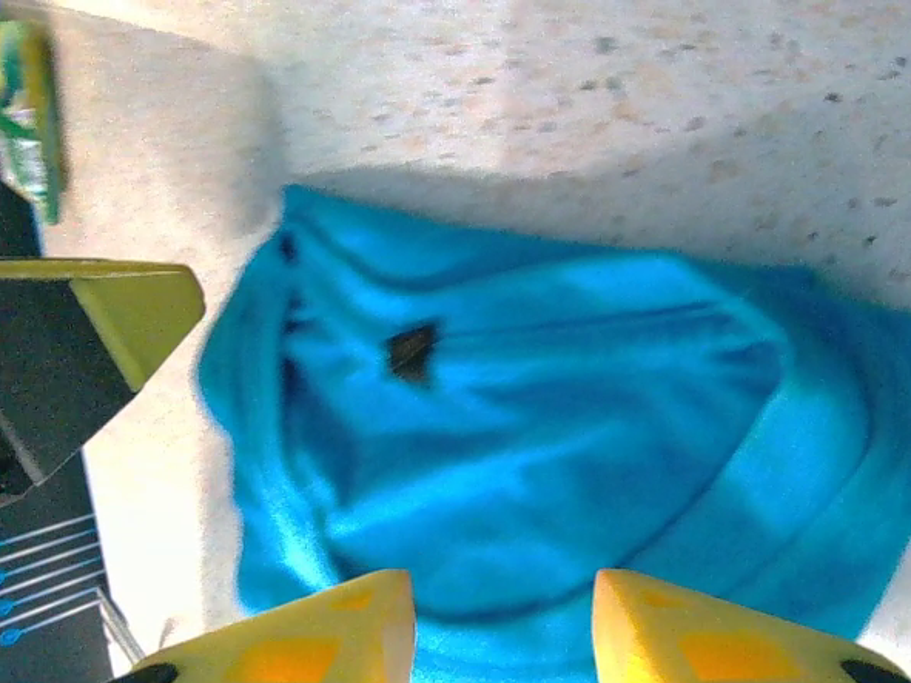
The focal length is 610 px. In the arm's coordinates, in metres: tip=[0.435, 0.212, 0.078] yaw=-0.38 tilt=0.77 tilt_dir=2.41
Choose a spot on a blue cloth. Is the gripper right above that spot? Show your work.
Blue cloth: at (571, 447)
Going straight down, the gripper lands at: (644, 510)
Offset right in the picture ≈ -0.016 m
Offset up in the picture ≈ 0.011 m
Picture right, in the arm's axes = (cos(yaw), sin(yaw)) = (cos(-0.38), sin(-0.38)) = (0.929, -0.371)
Picture up, in the arm's axes = (-sin(yaw), cos(yaw)) = (0.371, 0.929)
Move = offset right × picture right + offset up × picture up = -0.016 × (0.929, -0.371) + 0.011 × (0.371, 0.929) = (-0.011, 0.016) m
New position = tip + move = (0.435, 0.212) + (-0.011, 0.016) = (0.424, 0.228) m
Distance to move = √((-0.011)² + 0.016²) = 0.019 m
Lined up (within 0.02 m)? 0.019 < 0.02, so yes
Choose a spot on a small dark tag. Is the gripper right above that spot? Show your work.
Small dark tag: at (409, 350)
Going straight down, the gripper lands at: (644, 510)
Offset right in the picture ≈ -0.061 m
Offset up in the picture ≈ 0.028 m
Picture right, in the arm's axes = (cos(yaw), sin(yaw)) = (cos(-0.38), sin(-0.38)) = (0.929, -0.371)
Picture up, in the arm's axes = (-sin(yaw), cos(yaw)) = (0.371, 0.929)
Move = offset right × picture right + offset up × picture up = -0.061 × (0.929, -0.371) + 0.028 × (0.371, 0.929) = (-0.046, 0.049) m
New position = tip + move = (0.435, 0.212) + (-0.046, 0.049) = (0.389, 0.261) m
Distance to move = √((-0.046)² + 0.049²) = 0.067 m
Lined up (within 0.02 m)? 0.067 ≥ 0.02, so no
